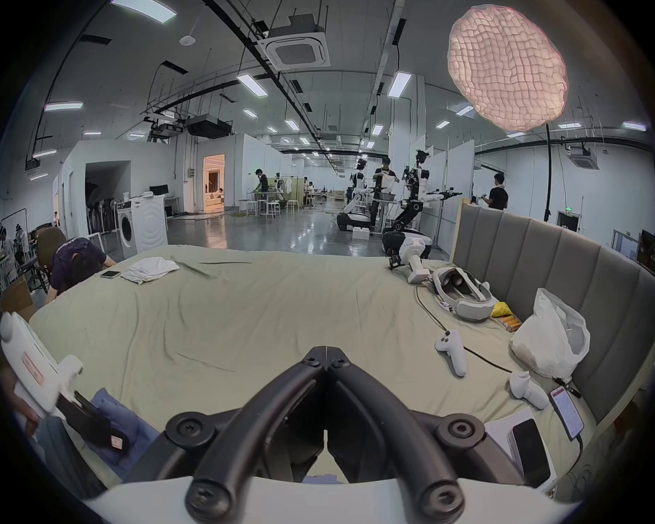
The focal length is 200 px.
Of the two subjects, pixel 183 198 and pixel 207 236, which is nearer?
pixel 207 236

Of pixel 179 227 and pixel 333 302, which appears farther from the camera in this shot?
pixel 179 227

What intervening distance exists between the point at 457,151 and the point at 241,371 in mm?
3445

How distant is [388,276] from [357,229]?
2.882 meters

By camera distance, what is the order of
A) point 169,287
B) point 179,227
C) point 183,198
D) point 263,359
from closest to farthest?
point 263,359, point 169,287, point 179,227, point 183,198

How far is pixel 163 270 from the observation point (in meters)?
0.666

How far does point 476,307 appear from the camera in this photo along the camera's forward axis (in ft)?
1.547

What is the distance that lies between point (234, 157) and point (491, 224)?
7542 mm

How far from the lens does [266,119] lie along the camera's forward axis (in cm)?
587.6

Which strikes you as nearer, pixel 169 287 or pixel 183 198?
pixel 169 287

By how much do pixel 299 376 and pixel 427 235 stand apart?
412.2 centimetres

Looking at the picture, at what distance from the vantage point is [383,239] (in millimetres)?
2687

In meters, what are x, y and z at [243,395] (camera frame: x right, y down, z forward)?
(-0.149, 0.235, 0.275)

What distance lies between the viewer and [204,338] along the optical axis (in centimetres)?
39.1

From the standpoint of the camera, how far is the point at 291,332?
0.455m

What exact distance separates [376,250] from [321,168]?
15.423ft

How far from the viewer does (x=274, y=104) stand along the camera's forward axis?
532.0cm

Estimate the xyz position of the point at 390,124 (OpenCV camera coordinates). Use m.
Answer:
(2.101, -4.647, 5.373)

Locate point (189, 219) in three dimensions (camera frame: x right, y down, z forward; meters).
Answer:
(-4.302, -1.336, 5.092)

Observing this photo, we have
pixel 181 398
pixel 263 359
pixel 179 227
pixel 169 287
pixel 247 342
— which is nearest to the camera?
pixel 181 398

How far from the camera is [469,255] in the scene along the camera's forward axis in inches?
32.78

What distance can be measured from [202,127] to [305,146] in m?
3.769

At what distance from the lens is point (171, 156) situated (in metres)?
5.044
